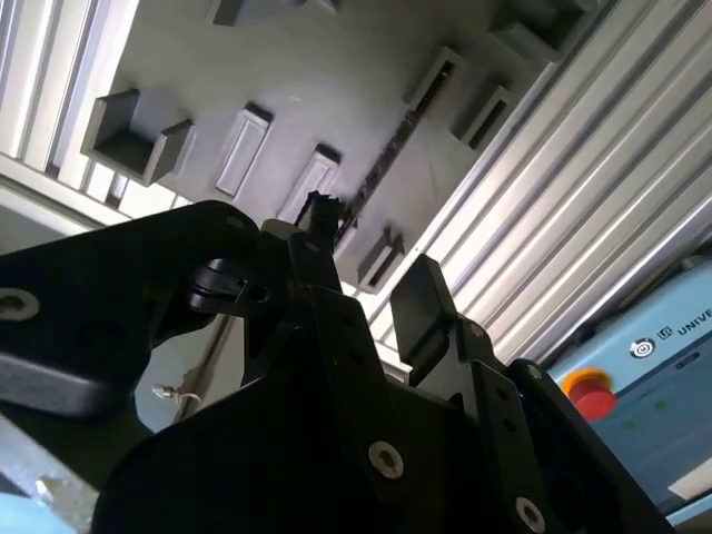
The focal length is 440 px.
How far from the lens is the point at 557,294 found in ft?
1.066

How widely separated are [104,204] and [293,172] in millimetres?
133

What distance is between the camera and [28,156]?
27.8cm

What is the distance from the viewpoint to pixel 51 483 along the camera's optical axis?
0.056 m

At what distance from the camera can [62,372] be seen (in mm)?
58

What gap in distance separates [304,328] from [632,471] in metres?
0.413

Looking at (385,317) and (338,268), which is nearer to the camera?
(338,268)

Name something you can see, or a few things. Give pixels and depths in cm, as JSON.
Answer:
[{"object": "blue-grey pendant", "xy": [645, 379], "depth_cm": 32.6}]

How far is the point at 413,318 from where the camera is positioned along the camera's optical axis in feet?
0.461

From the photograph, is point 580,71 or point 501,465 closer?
point 501,465

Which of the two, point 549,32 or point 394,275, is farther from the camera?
point 394,275

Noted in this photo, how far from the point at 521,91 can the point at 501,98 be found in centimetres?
2.8

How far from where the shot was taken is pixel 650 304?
296 millimetres

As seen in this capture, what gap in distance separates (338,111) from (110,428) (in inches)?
8.97

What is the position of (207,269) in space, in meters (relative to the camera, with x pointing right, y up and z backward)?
(-0.033, -0.001, -0.098)

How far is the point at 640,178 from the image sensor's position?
0.930ft

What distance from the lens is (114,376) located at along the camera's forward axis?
61 millimetres

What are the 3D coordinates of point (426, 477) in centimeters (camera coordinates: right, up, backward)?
(1.2, -3.5, -7.1)
